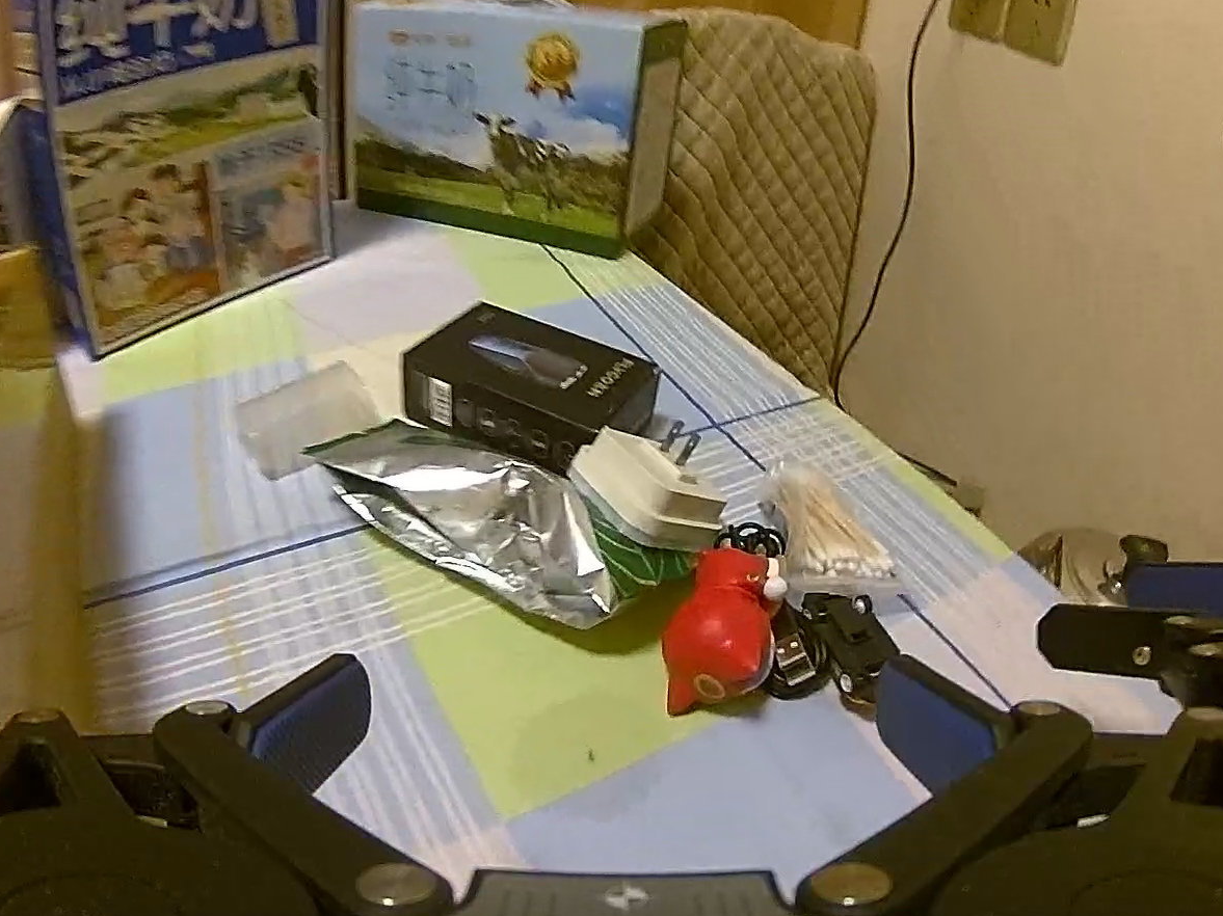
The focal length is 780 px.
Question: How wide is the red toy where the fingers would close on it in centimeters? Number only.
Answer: 4.2

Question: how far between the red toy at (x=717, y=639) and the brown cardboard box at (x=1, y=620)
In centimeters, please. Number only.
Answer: 25.8

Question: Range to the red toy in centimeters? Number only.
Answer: 29.1

